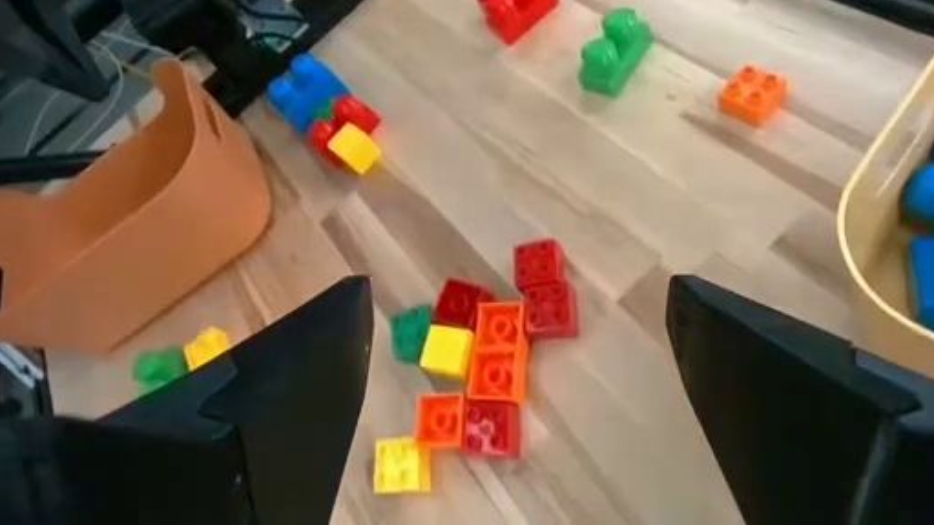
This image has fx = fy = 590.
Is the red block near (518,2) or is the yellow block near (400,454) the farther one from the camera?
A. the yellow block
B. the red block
B
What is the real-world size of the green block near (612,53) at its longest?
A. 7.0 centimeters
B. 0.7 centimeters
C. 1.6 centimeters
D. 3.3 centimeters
A
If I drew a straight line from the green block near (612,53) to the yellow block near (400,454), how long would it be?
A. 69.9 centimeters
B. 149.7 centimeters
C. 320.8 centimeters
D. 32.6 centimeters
D
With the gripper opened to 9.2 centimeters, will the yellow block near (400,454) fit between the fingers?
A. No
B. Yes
B
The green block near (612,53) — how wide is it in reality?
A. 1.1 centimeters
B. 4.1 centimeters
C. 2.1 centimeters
B
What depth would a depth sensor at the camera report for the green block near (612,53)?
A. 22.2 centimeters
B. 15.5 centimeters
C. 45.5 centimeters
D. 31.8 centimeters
C
